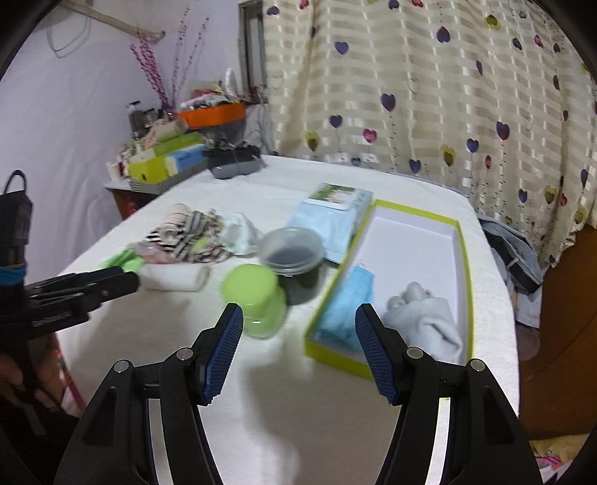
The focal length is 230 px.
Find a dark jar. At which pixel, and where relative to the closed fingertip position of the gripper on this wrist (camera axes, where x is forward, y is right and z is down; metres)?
[295, 261], offset (0.089, -0.003, -0.026)

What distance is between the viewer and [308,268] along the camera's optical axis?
217 mm

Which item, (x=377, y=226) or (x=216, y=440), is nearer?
(x=216, y=440)

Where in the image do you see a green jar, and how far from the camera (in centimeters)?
(258, 299), 18.4 centimeters

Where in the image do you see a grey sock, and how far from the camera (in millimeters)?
[429, 317], 159 millimeters

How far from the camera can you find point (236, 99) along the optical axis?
0.790m

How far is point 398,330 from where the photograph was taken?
0.182m

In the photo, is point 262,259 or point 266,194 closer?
point 262,259

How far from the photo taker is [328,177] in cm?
53.5

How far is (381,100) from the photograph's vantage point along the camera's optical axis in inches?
23.88

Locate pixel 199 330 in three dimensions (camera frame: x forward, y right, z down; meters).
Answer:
(0.223, -0.106, 0.087)

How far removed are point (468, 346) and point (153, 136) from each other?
1.284 meters

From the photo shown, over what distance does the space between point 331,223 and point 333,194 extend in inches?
2.31

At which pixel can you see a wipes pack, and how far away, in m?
(332,213), 0.276 m

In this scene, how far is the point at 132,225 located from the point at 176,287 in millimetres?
290

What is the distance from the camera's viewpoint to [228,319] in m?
0.098

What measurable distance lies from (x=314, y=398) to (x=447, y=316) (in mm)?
133

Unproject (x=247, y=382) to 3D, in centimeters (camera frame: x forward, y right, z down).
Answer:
(17.8, -4.4, 11.8)

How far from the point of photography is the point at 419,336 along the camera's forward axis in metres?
0.161

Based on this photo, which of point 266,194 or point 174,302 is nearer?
point 174,302

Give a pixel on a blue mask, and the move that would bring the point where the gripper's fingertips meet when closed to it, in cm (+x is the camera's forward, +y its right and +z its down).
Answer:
(345, 302), offset (7.2, 4.3, 1.1)

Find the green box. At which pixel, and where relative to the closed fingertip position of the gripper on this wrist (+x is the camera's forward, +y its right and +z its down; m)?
(465, 261), offset (0.112, 0.218, -0.022)

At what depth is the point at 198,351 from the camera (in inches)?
2.96
